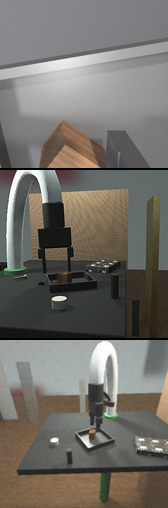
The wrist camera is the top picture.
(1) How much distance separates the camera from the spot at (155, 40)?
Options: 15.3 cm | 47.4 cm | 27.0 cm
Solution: 15.3 cm
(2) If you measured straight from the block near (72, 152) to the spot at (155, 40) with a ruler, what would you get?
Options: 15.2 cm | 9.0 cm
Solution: 9.0 cm
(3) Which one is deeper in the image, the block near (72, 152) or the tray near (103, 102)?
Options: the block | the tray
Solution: the tray
